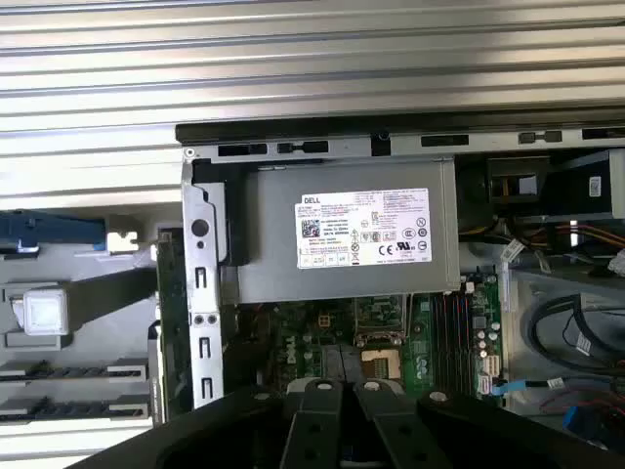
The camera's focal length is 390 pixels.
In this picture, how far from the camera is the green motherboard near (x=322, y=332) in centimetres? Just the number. 37
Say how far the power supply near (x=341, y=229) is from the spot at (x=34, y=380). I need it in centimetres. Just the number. 34
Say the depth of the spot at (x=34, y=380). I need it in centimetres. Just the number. 36
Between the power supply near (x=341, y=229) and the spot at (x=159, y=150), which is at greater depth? spot at (x=159, y=150)
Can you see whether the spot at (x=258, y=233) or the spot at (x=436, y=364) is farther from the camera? spot at (x=436, y=364)
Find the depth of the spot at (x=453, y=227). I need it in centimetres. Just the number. 22
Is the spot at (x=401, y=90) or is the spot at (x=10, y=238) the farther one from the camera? spot at (x=401, y=90)
